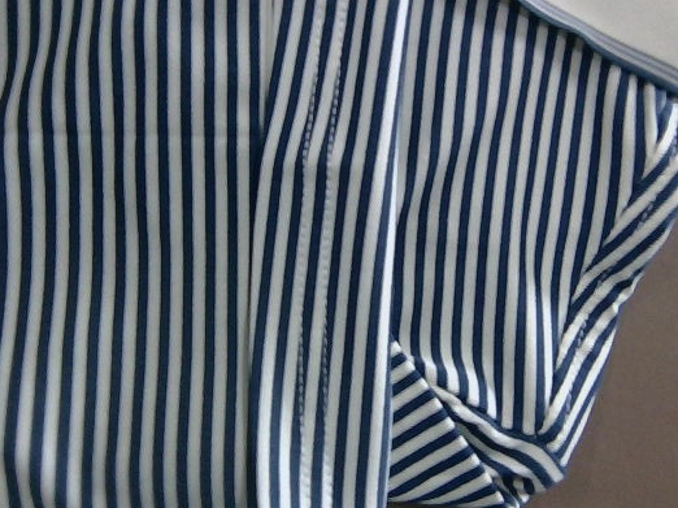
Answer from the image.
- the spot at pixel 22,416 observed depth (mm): 162
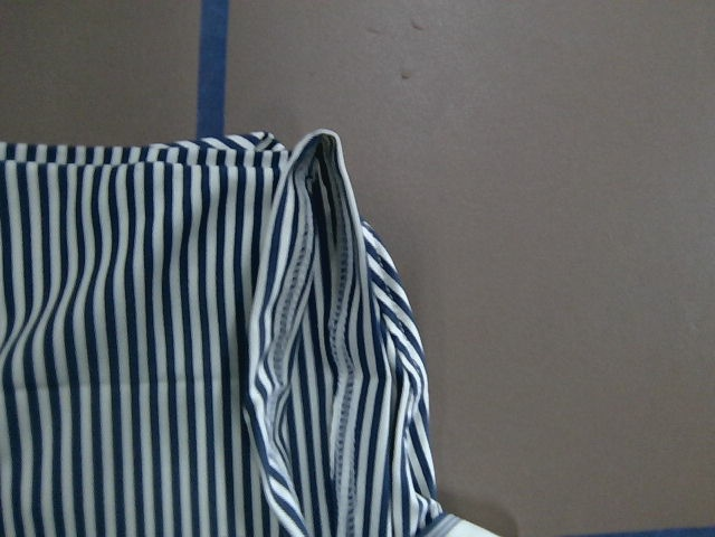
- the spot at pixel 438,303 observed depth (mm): 203
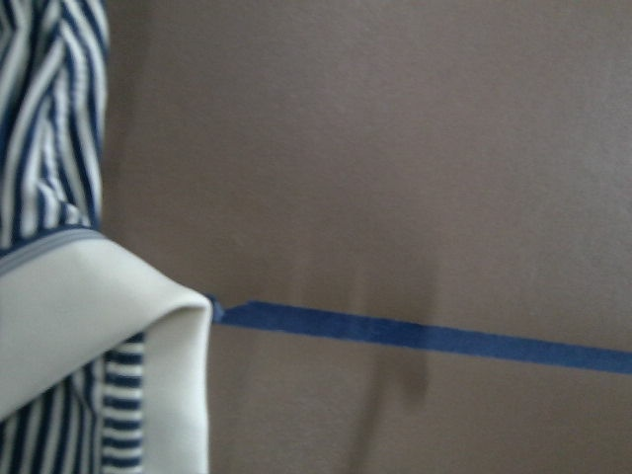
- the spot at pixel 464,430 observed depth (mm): 184
